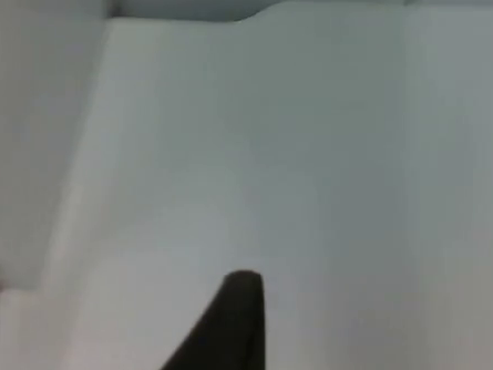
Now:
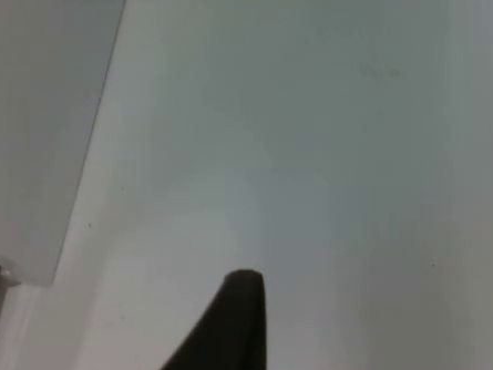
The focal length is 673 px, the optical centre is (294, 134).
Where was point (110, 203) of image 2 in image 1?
[90, 216]
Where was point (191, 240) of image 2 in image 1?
[165, 252]
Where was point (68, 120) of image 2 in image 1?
[54, 138]
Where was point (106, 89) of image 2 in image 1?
[89, 110]
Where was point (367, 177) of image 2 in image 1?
[328, 198]
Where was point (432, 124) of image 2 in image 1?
[387, 152]
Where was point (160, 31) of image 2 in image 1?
[140, 59]
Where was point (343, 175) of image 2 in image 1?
[307, 196]
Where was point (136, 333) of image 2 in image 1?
[113, 337]
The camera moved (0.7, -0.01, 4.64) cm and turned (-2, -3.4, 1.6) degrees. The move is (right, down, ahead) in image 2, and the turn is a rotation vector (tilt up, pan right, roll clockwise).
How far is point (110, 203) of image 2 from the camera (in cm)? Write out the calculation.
Same point in image 1: (90, 216)
Lens distortion: small
Without the rotation = (90, 216) rotated by (2, 3.4, -1.6) degrees = (136, 196)
Parallax in x = 136 − 110 = 26 px
Pixels from centre = 136 − 294 = -158 px
Depth = (focal length × move right − pixels from centre × move ahead) / parallax = (673 × 0.7 − (-158) × 4.64) / 26 = (471.1 − (-733.12)) / 26 = 1204.22 / 26 = 46.3 cm
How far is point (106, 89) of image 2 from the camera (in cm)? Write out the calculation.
Same point in image 1: (89, 110)
Lens distortion: small
Without the rotation = (89, 110) rotated by (2, 3.4, -1.6) degrees = (131, 92)
Parallax in x = 131 − 106 = 25 px
Pixels from centre = 131 − 294 = -163 px
Depth = (focal length × move right − pixels from centre × move ahead) / parallax = (673 × 0.7 − (-163) × 4.64) / 25 = (471.1 − (-756.32)) / 25 = 1227.42 / 25 = 49.1 cm
